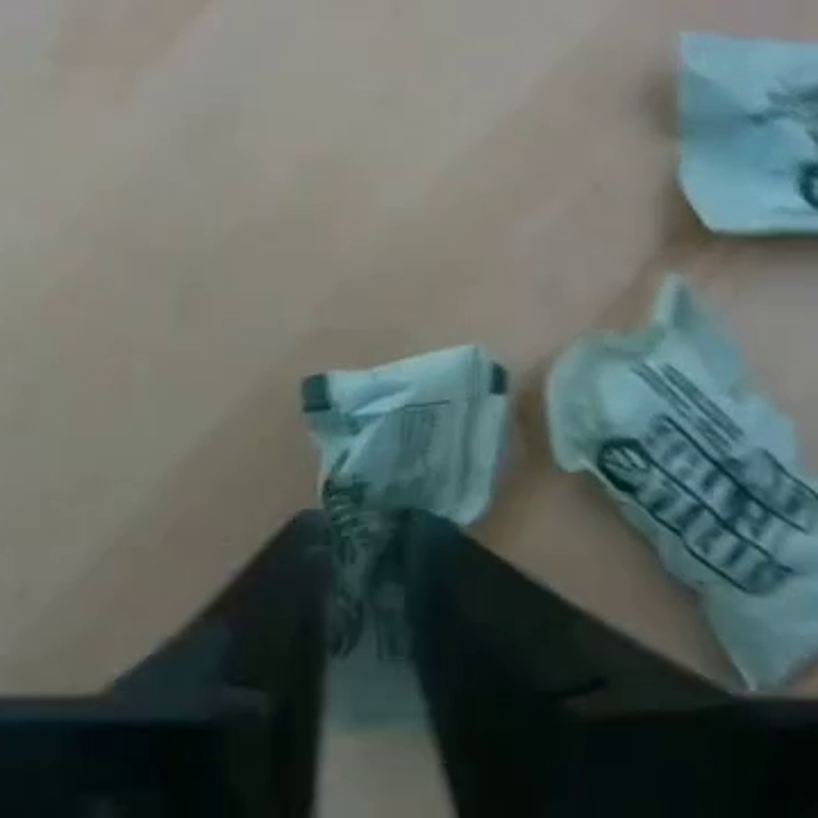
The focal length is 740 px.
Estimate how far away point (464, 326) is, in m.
0.102
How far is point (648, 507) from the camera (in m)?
0.098
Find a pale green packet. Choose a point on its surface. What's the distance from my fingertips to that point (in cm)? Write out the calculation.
Where the fingertips would meet: pixel (369, 543), depth ≈ 11.0 cm
Pale green packet: pixel (666, 423), depth ≈ 9.8 cm
Forward = object depth - fingertip depth = 9.8 - 11.0 = -1.2 cm
Right of the fingertips ≈ 3.9 cm
Down from the fingertips ≈ -1.8 cm
Straight-line distance = sqrt(forward^2 + right^2 + down^2) = sqrt((-1.2)^2 + 3.9^2 + (-1.8)^2) = 4.5 cm
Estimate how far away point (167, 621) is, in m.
0.109
